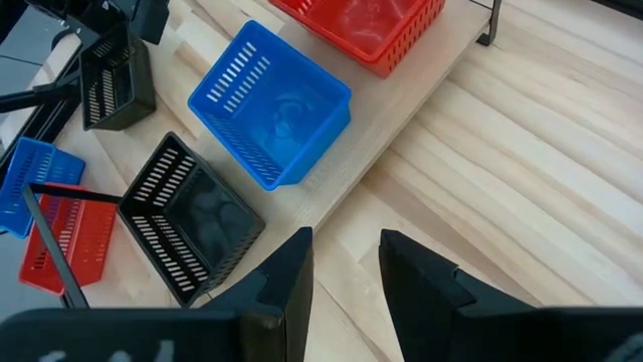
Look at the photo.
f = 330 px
Input: Right or left: which direction should I push the red basket at (x=78, y=217) to widen its gap from the photo's centre line?
Output: Left
Input: If a spotlight crossed the photo starting at the right edge, would it light the red basket at (x=78, y=217) after or before lighting the centre?
Output: After
